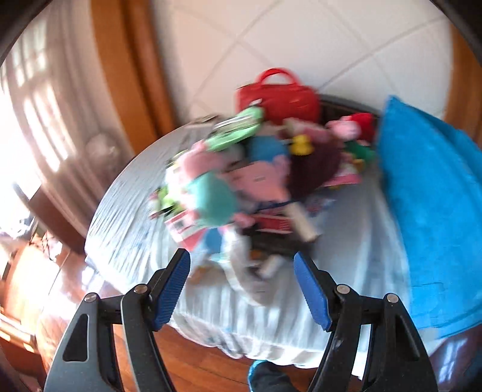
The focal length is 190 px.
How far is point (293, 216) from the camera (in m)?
0.408
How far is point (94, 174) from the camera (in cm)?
111.6
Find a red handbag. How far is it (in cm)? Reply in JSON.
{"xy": [295, 99], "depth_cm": 52.0}
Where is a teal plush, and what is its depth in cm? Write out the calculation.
Location: (216, 203)
Opposite edges: (204, 173), (223, 225)
Apparent size = √((223 − 204)² + (225 − 173)²) = 55 px
Physical size ≈ 10.0 cm
Depth = focal length × physical size / apparent size = 190 × 10.0 / 55 = 34.5 cm
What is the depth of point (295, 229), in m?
0.394
